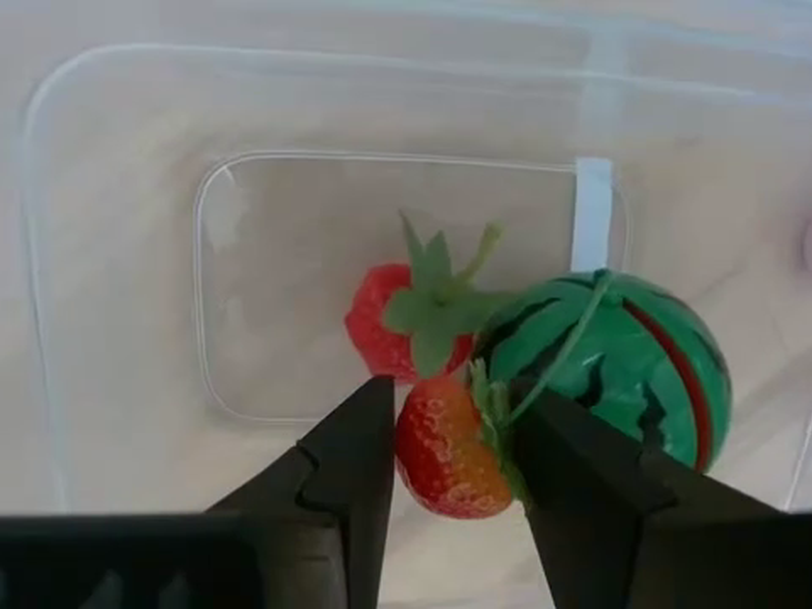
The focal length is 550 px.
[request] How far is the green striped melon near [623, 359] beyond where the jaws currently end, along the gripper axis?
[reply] 7 millimetres
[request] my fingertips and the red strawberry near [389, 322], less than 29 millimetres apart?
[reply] no
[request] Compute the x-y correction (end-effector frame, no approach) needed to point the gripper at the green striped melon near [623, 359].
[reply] right by 35 millimetres, then up by 7 millimetres
